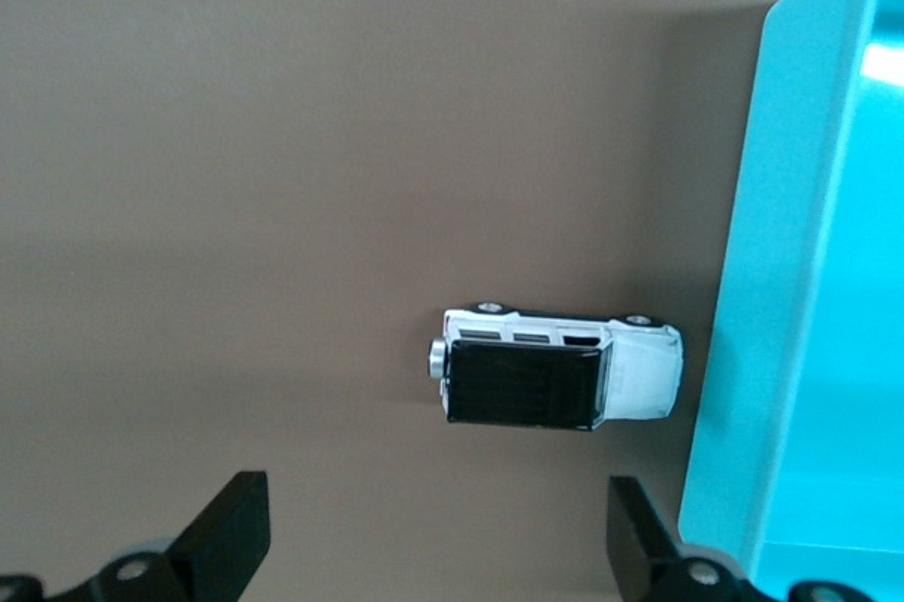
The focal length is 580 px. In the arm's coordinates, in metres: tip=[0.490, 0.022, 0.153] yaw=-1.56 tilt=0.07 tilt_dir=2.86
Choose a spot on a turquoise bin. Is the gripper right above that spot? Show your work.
Turquoise bin: pixel (822, 475)
Spot straight below the gripper: (461, 362)
Error right in the picture ~ 0.208 m
Error up in the picture ~ -0.090 m
Picture right, in the arm's axes = (cos(yaw), sin(yaw)) = (cos(-1.56), sin(-1.56)) = (0.011, -1.000)
Picture up, in the arm's axes = (-sin(yaw), cos(yaw)) = (1.000, 0.011)
Move = error right * picture right + error up * picture up = 0.208 * (0.011, -1.000) + (-0.090) * (1.000, 0.011) = (-0.088, -0.209) m
New position = tip + move = (0.490, 0.022) + (-0.088, -0.209) = (0.402, -0.187) m
Distance to move = sqrt((-0.088)**2 + (-0.209)**2) = 0.227 m
Lined up (within 0.02 m)? 0.227 >= 0.02, so no
